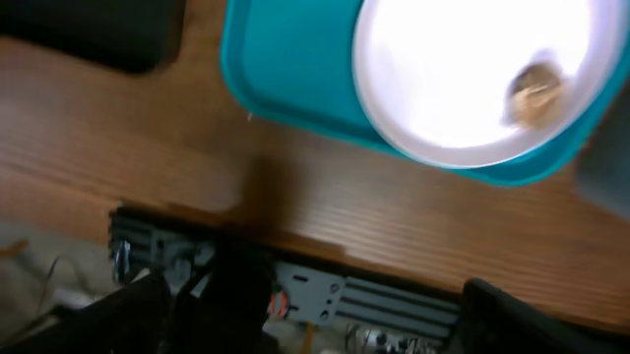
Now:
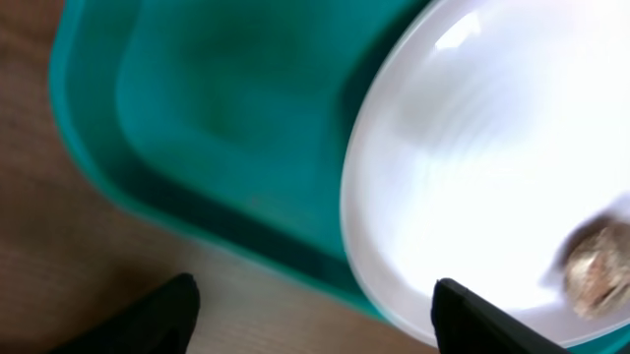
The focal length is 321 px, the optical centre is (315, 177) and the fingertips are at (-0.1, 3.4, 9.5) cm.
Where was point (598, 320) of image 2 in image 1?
[541, 132]
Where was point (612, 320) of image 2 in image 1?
[550, 128]
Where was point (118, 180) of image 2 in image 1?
[250, 96]
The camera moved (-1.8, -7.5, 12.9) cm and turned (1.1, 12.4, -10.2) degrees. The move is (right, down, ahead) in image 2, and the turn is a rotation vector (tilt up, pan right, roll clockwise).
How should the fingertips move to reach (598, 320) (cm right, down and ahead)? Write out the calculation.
Match in image 1: (541, 132)
Lens distortion: small
With the camera's turn undone = (541, 132) rotated by (-1.1, -12.4, 10.2) degrees = (453, 173)
Shift in y = 173 - 320 = -147 px
Pixels from centre = 173 - 177 = -4 px
Depth = (focal length · move down - pixels from centre · move ahead) / shift = (321 · (-7.5) - (-4) · 12.9) / (-147) = (-2407.5 - (-51.6)) / (-147) = -2355.9 / (-147) = 16.0 cm
Right of the camera = (x - centre x) · depth / focal length = (598 - 315) · 16.0 / 321 = 14.1 cm
Down from the camera = (y - centre y) · depth / focal length = (320 - 177) · 16.0 / 321 = 7.1 cm
From the fingertips = (right, down, depth) - fingertips = (14.1, 7.1, 16.0) - (-0.1, 3.4, 9.5) = (14.2, 3.7, 6.5) cm
Would the fingertips close on that exact spot? no
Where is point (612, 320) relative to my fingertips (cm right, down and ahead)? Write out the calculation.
Match in image 1: (550, 128)
Lens distortion: small
With the camera's turn undone = (550, 128) rotated by (-1.1, -12.4, 10.2) degrees = (460, 171)
Shift in x = 460 - 612 = -152 px
Pixels from centre = 460 - 315 = 145 px
Depth = (focal length · move right - pixels from centre · move ahead) / shift = (321 · (-1.8) - 145 · 12.9) / (-152) = (-577.8 - 1870.5) / (-152) = -2448.3 / (-152) = 16.1 cm
Right of the camera ≈ 15.1 cm
Down from the camera ≈ 7.2 cm
From the fingertips = (right, down, depth) - fingertips = (15.1, 7.2, 16.1) - (-0.1, 3.4, 9.5) = (15.2, 3.8, 6.6) cm
Would the fingertips close on that exact spot? no
